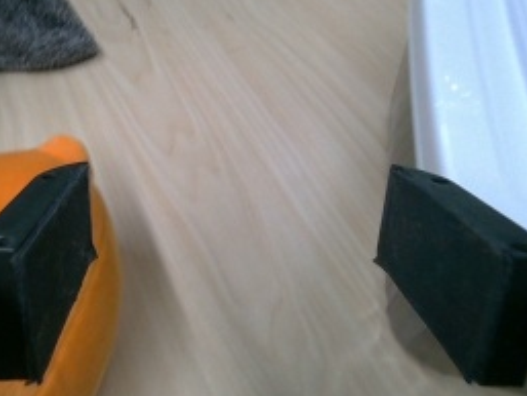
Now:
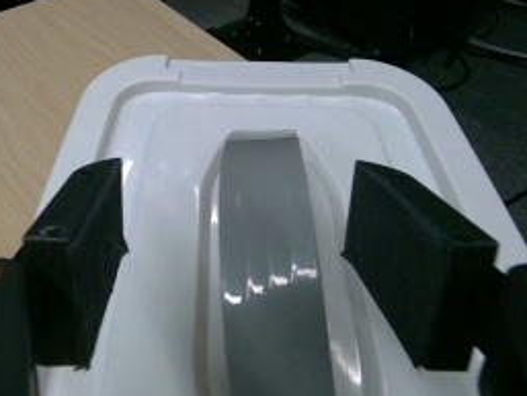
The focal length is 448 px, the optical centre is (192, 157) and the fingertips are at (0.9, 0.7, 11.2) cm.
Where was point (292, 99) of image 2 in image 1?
out of view
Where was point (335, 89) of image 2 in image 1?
out of view
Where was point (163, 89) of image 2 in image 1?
out of view
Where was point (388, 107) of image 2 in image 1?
out of view
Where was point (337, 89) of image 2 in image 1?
out of view
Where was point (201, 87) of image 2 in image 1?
out of view
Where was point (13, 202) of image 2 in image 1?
[257, 51]
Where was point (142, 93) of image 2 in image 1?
out of view
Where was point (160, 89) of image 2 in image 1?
out of view
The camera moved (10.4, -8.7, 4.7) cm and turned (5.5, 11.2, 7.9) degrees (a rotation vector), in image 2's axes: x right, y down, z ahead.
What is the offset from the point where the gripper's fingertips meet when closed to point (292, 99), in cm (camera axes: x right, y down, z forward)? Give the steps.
Match in image 1: out of view, so can't triangulate
Estimated depth ≈ 22.3 cm
Right of the camera = (x − centre x) × depth ÷ focal length = (292 − 192) × 22.3 ÷ 448 = 5.0 cm
Down from the camera = (y − centre y) × depth ÷ focal length = (99 − 157) × 22.3 ÷ 448 = -2.9 cm
From the fingertips = (right, down, depth) − fingertips = (5.0, -2.9, 22.3) − (0.9, 0.7, 11.2) = (4.1, -3.6, 11.1) cm
Between the fingers? no
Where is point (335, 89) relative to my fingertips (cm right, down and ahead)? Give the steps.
Match in image 1: out of view, so can't triangulate
Estimated depth ≈ 22.3 cm
Right of the camera = (x − centre x) × depth ÷ focal length = (335 − 192) × 22.3 ÷ 448 = 7.1 cm
Down from the camera = (y − centre y) × depth ÷ focal length = (89 − 157) × 22.3 ÷ 448 = -3.4 cm
From the fingertips = (right, down, depth) − fingertips = (7.1, -3.4, 22.3) − (0.9, 0.7, 11.2) = (6.2, -4.1, 11.1) cm
Between the fingers? no
